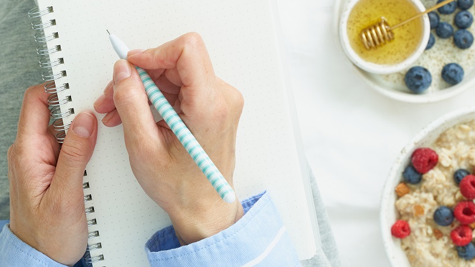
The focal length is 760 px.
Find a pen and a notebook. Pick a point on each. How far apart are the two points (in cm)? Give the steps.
Pen: pixel (179, 127), depth: about 42.6 cm
Notebook: pixel (235, 58), depth: about 50.4 cm
Difference across the image: about 5.5 cm
Depth difference = 50.4 - 42.6 = 7.8 cm
Distance = sqrt(difference across the image^2 + depth difference^2) = sqrt(5.5^2 + 7.8^2) = 9.5 cm
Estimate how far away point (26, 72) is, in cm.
59.6
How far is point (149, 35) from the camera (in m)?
0.496
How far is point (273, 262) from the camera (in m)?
0.476
